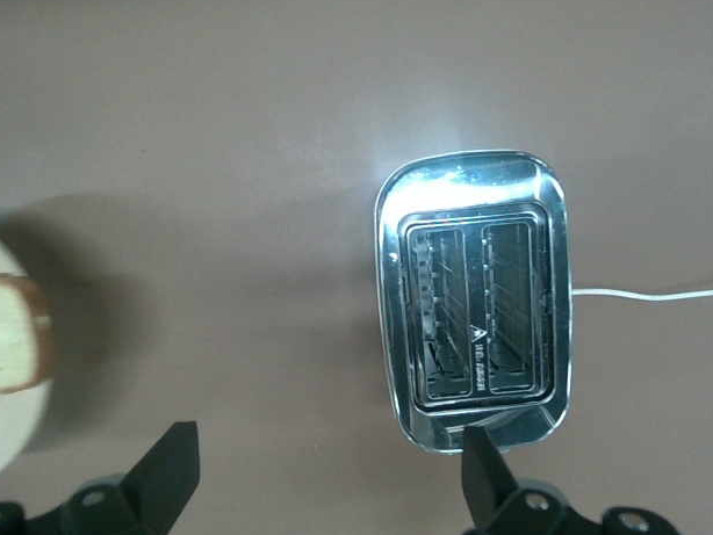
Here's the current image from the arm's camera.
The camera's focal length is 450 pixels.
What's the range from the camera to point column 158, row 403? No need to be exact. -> about 57 centimetres
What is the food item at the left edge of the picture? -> A slice of bread
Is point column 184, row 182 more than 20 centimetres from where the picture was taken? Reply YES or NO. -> YES
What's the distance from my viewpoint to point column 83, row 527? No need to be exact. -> about 10 centimetres
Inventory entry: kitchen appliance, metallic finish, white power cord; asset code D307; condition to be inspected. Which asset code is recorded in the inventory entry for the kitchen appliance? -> The recorded asset code is D307.
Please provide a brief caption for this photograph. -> Toaster viewed from above
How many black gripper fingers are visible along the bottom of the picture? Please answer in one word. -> Two
